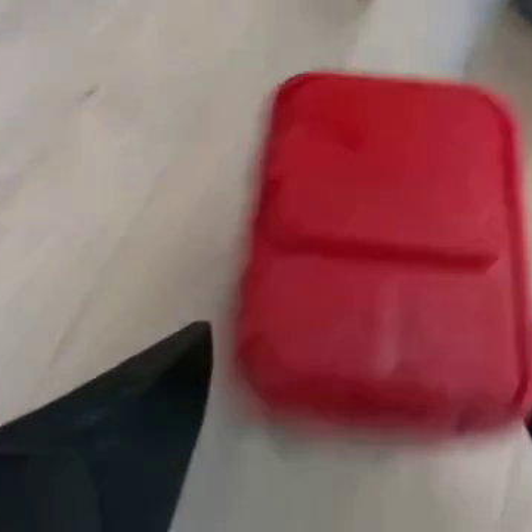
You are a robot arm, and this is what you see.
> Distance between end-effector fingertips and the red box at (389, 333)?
0.040 m
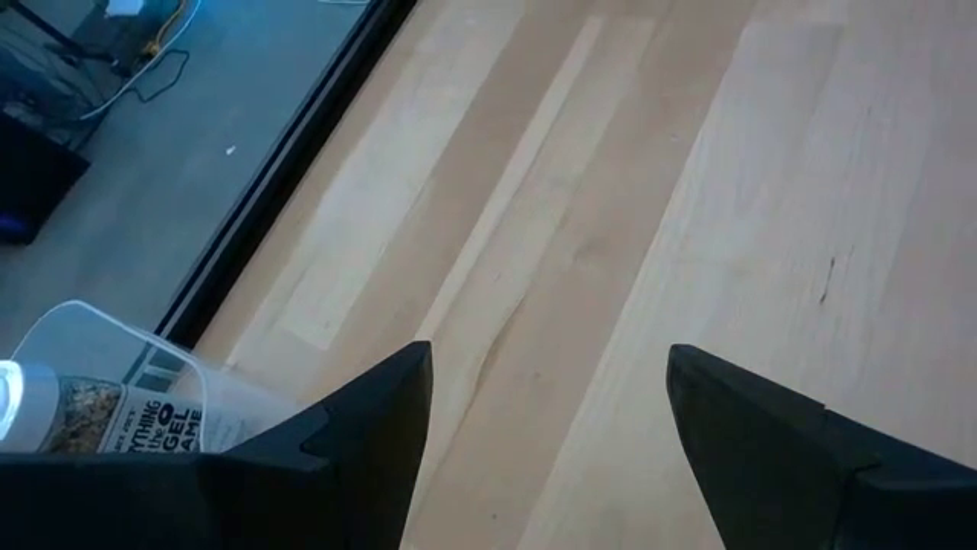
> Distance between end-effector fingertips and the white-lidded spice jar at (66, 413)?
0.197 m
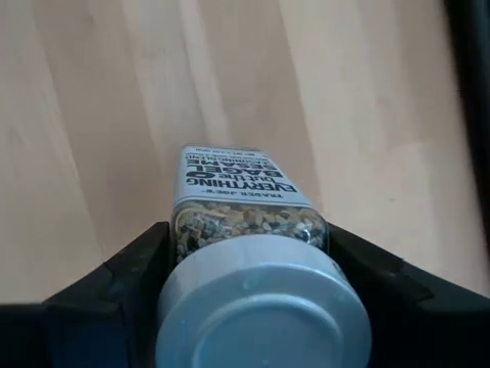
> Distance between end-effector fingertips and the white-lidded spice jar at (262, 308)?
0.046 m
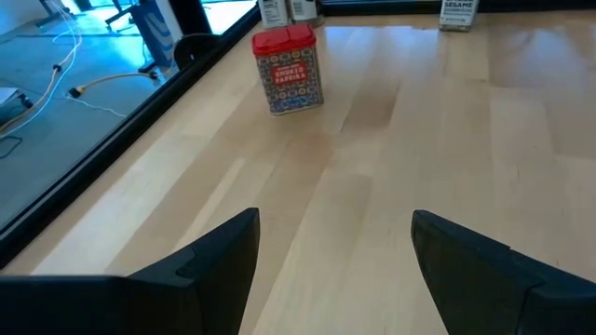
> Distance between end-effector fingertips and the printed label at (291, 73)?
0.244 m
